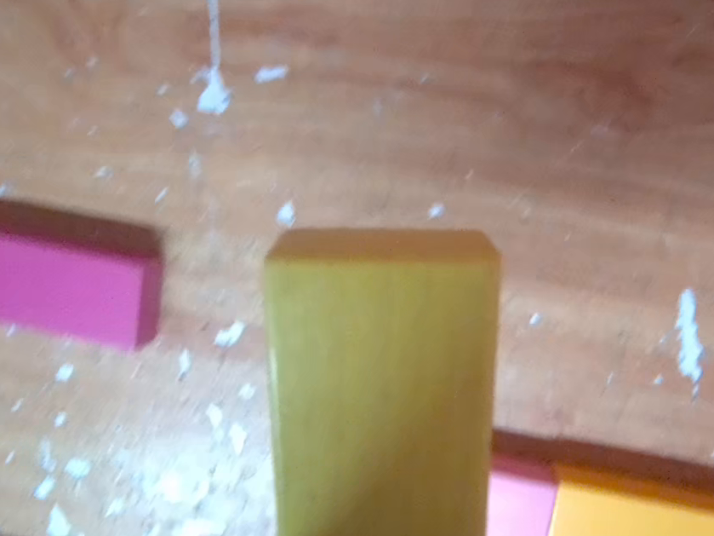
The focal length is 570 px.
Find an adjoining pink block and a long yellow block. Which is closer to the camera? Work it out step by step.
Adjoining pink block: pixel (68, 291), depth ≈ 19.1 cm
Long yellow block: pixel (379, 305), depth ≈ 7.8 cm
Compare the depths: 7.8 < 19.1
Answer: long yellow block
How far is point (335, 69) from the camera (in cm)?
19.1
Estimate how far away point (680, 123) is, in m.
0.184
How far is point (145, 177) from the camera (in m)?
0.201
